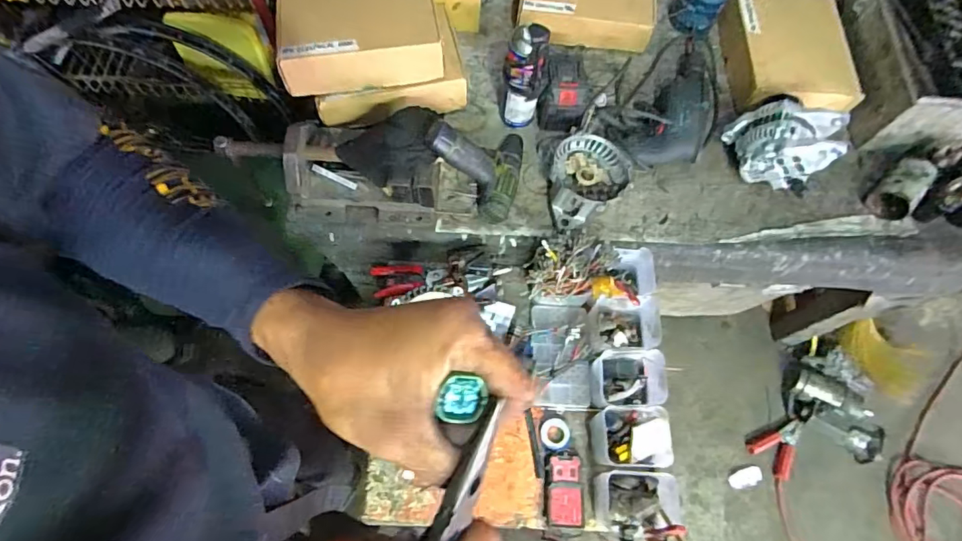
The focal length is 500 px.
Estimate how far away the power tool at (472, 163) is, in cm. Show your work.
Edge pixels: (438, 120), (505, 219)
Physical size parallel to the image plane ~ 20.4 cm
Apparent size = sqrt((505 - 438)**2 + (219 - 120)**2) = 120 px
Distance from the camera = focal length * physical size / apparent size = 500 * 20.4 / 120 = 85.0 cm
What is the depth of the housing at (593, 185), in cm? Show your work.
Edge pixels: (579, 131), (579, 227)
Physical size parallel to the image plane ~ 17.0 cm
Apparent size = 227 - 131 = 96 px
Distance from the camera = focal length * physical size / apparent size = 500 * 17.0 / 96 = 88.5 cm
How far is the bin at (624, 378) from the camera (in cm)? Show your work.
Edge pixels: (590, 378), (666, 378)
Physical size parallel to the image plane ~ 12.6 cm
Apparent size = 666 - 590 = 76 px
Distance from the camera = focal length * physical size / apparent size = 500 * 12.6 / 76 = 82.9 cm
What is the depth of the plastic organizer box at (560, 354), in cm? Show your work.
Edge pixels: (558, 307), (560, 409)
Physical size parallel to the image plane ~ 17.5 cm
Apparent size = sqrt((560 - 558)**2 + (409 - 307)**2) = 102 px
Distance from the camera = focal length * physical size / apparent size = 500 * 17.5 / 102 = 85.8 cm
